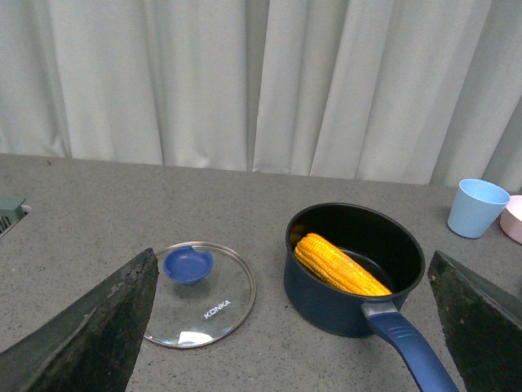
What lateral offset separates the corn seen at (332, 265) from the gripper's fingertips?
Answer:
Should be 81 millimeters to the right.
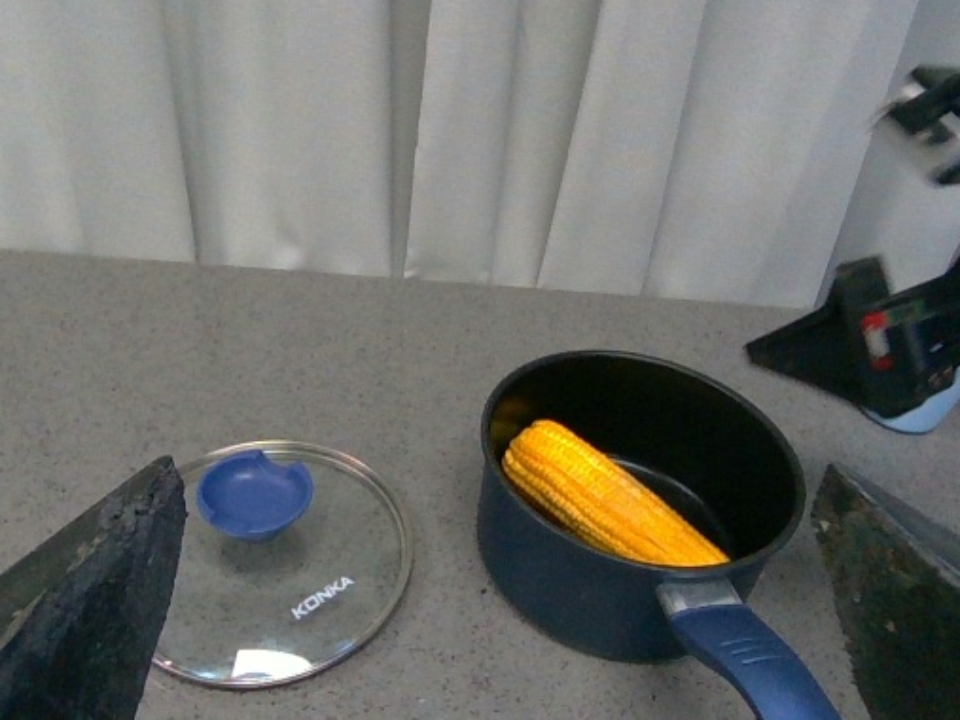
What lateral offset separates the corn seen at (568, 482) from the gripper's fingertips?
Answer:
Should be 70 millimeters to the right.
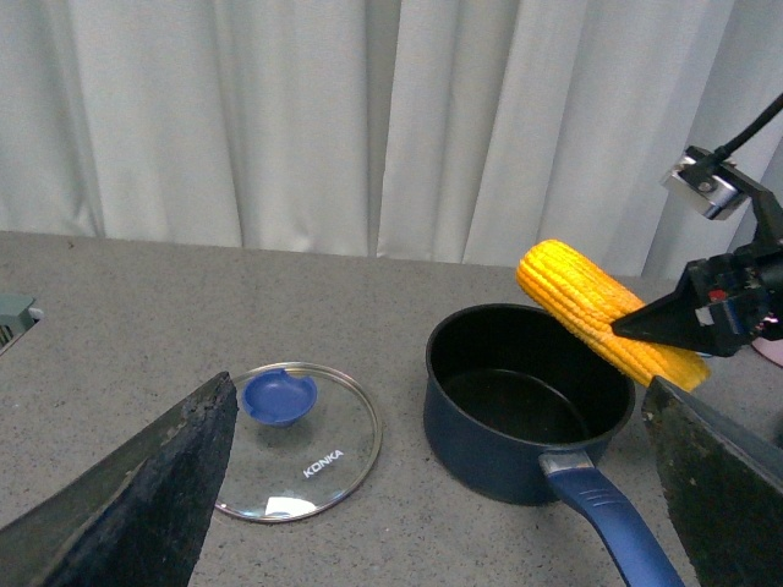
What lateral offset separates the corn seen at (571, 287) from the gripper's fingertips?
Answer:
Should be 121 millimeters to the right.
